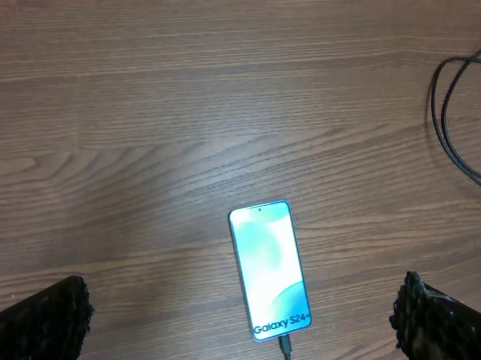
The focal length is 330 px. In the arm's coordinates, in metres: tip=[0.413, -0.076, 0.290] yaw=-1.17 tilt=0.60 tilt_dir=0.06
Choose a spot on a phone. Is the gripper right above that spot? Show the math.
Phone: pixel (271, 270)
Going straight down, the gripper lands at: (192, 233)
Error right in the picture ≈ 0.094 m
Error up in the picture ≈ -0.044 m
Picture right, in the arm's axes = (cos(yaw), sin(yaw)) = (cos(-1.17), sin(-1.17)) = (0.390, -0.921)
Picture up, in the arm's axes = (-sin(yaw), cos(yaw)) = (0.921, 0.390)
Move = error right × picture right + error up × picture up = 0.094 × (0.390, -0.921) + (-0.044) × (0.921, 0.390) = (-0.004, -0.104) m
Target = tip + move = (0.413, -0.076) + (-0.004, -0.104) = (0.409, -0.180) m
Length of the move = √((-0.004)² + (-0.104)²) = 0.104 m
Lined up (within 0.02 m)? 0.104 ≥ 0.02, so no
